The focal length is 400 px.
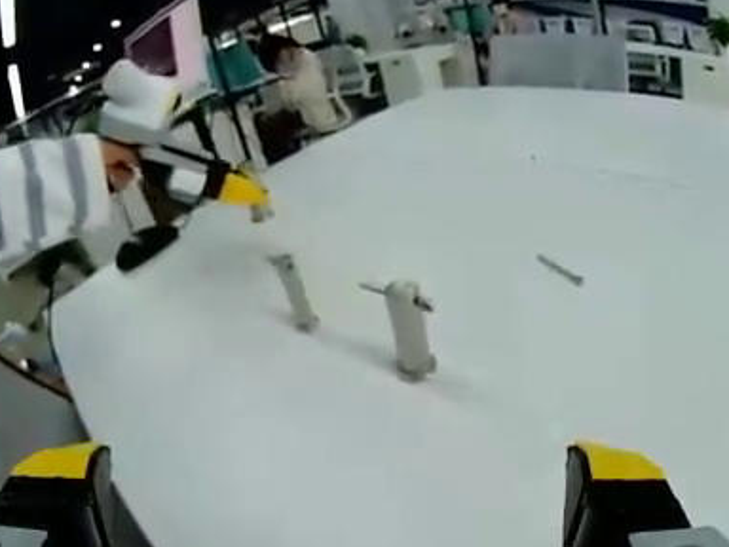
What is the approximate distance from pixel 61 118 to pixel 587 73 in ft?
18.467

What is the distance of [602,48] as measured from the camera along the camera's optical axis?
0.814m

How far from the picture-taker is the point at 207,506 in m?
0.190

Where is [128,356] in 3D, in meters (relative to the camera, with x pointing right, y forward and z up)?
(-0.222, 0.329, -0.079)

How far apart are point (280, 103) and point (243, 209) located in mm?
2081

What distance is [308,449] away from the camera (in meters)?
0.217

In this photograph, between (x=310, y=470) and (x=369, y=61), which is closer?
(x=310, y=470)

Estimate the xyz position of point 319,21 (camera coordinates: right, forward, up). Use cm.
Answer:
(-56.5, 499.9, 364.9)

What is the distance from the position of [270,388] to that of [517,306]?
18.6 cm

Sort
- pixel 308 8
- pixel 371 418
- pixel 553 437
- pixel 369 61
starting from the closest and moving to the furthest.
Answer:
pixel 553 437
pixel 371 418
pixel 369 61
pixel 308 8

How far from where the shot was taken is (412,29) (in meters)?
4.185

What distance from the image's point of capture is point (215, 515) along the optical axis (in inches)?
7.26

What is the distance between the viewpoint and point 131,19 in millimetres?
3866

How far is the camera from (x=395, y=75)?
3.233 metres

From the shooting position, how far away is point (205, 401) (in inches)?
10.37

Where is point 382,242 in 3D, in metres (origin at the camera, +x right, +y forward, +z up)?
(0.018, 0.405, 0.032)

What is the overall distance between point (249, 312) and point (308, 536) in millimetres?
218

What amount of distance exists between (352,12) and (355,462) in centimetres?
616.5

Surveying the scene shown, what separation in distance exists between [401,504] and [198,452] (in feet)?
0.438

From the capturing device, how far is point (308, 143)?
254.2 cm

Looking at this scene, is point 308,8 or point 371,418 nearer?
point 371,418

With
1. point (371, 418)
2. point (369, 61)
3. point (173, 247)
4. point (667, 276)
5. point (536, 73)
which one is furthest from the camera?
point (369, 61)

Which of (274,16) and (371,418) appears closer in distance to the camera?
(371,418)
